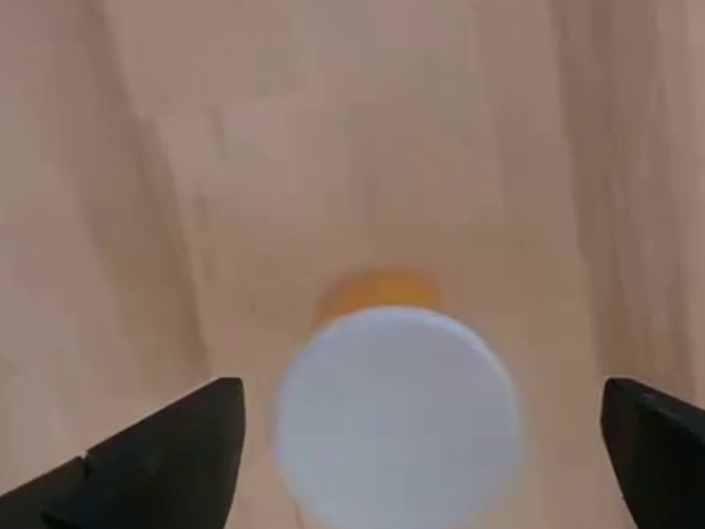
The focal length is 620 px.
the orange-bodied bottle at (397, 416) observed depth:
108 mm
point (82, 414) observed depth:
178 mm
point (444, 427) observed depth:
108 mm
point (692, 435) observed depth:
78 mm
